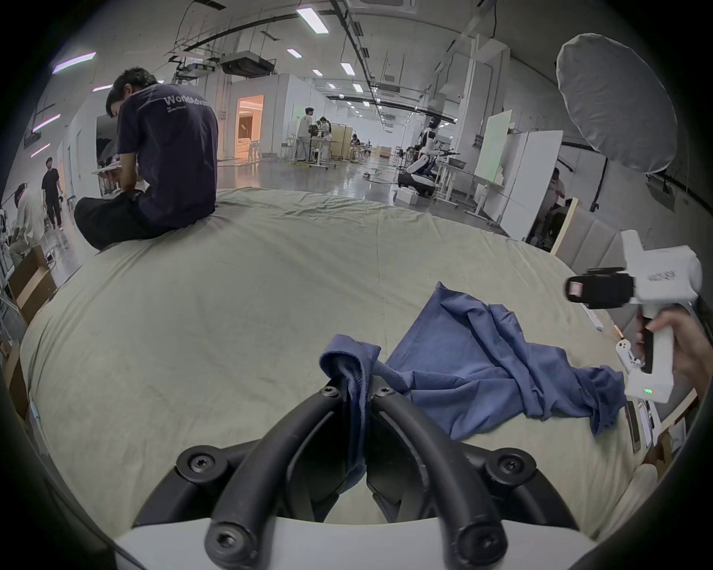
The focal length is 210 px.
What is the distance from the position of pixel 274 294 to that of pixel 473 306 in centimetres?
32.4

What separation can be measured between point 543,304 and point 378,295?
1.614 ft

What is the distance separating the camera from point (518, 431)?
0.600ft

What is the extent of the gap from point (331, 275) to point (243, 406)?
0.863 ft

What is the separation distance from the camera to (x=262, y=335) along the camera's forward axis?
26.0 centimetres

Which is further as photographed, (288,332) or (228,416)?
(288,332)

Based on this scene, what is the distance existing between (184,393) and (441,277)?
500mm

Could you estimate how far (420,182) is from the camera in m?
3.427

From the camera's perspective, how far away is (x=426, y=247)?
559mm

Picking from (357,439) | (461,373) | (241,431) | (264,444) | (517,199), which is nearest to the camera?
(264,444)

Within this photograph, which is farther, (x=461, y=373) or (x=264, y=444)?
(x=461, y=373)

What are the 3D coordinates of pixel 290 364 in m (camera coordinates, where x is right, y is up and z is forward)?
(-0.079, -0.094, 0.235)

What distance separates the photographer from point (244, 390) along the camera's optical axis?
0.650 ft

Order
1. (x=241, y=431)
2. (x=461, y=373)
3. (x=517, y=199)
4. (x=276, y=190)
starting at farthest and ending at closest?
(x=517, y=199)
(x=276, y=190)
(x=461, y=373)
(x=241, y=431)

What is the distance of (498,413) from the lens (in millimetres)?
191

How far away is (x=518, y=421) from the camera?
0.194m

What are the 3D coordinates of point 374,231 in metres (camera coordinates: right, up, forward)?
(0.051, 0.153, 0.582)

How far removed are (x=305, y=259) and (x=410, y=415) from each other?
382 millimetres

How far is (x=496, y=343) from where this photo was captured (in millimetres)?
269

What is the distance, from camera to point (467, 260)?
0.544 metres

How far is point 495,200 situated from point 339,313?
13.646 feet

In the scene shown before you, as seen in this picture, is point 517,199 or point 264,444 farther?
point 517,199

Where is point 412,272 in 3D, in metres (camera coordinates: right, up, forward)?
(0.120, 0.029, 0.443)
